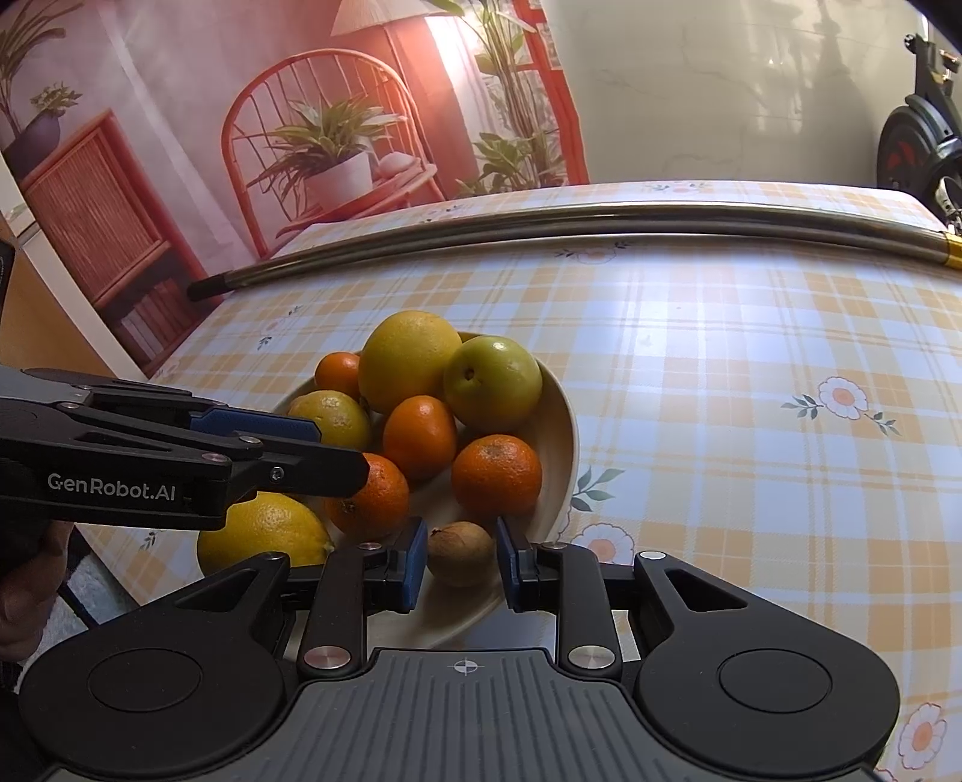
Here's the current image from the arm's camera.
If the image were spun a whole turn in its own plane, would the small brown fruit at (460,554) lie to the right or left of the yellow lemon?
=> right
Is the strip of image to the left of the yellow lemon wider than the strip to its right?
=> no
